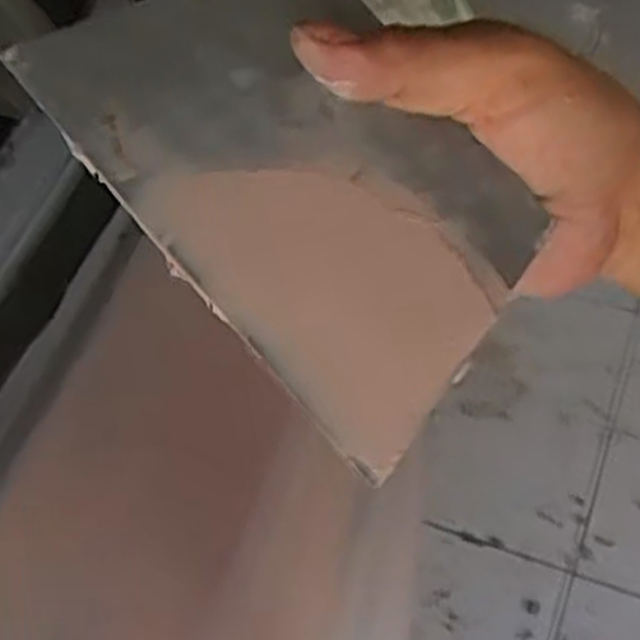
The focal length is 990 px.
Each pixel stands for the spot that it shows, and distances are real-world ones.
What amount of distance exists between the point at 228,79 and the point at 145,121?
0.027 m

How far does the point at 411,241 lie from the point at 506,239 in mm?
30

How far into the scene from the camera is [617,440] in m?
1.640

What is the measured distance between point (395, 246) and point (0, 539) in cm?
16.4

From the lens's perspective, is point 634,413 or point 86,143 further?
point 634,413

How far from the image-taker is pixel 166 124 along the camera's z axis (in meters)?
0.264

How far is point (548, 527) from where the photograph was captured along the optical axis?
1547 millimetres

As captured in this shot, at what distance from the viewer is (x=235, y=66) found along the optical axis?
0.274 m

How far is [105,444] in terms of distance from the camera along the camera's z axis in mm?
363

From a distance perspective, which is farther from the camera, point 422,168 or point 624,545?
point 624,545

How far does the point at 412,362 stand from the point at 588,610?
1315 mm

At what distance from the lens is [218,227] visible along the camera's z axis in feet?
0.861

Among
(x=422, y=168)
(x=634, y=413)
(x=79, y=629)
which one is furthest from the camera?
(x=634, y=413)

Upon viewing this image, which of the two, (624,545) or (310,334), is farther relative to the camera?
(624,545)

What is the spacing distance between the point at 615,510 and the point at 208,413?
4.325 feet

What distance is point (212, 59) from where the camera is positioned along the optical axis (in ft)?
0.887

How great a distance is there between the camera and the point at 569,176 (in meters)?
0.293

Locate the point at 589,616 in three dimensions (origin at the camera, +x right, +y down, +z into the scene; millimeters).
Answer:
(397, 436, 1452)

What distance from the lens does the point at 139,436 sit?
37.1 cm

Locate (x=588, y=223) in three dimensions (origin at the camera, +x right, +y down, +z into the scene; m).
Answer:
(0.086, -0.031, 0.312)

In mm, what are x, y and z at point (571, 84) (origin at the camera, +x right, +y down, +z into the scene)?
(72, -67, 278)

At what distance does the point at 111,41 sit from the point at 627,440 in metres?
1.518

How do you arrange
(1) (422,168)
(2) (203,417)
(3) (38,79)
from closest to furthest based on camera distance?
1. (3) (38,79)
2. (1) (422,168)
3. (2) (203,417)
